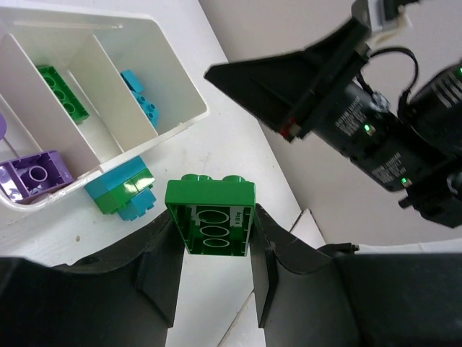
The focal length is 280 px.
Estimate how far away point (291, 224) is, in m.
0.693
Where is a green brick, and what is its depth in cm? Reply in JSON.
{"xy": [48, 72], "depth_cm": 29.7}
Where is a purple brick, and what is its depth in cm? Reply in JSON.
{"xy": [31, 176], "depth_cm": 22.9}
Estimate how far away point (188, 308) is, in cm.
35.0
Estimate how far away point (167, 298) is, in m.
0.099
